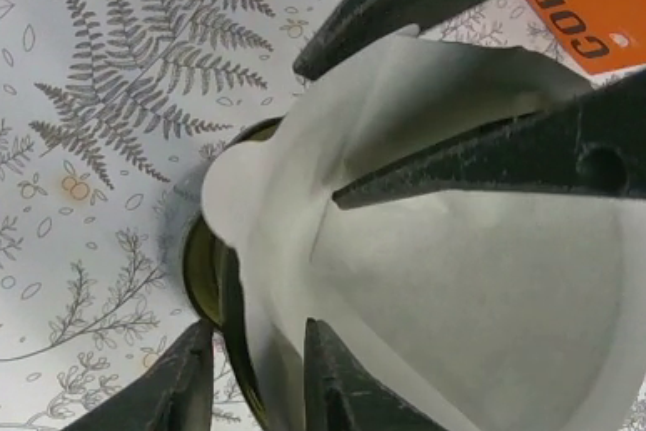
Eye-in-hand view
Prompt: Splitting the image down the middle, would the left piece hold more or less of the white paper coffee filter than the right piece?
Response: less

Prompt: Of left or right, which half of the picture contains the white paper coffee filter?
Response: right

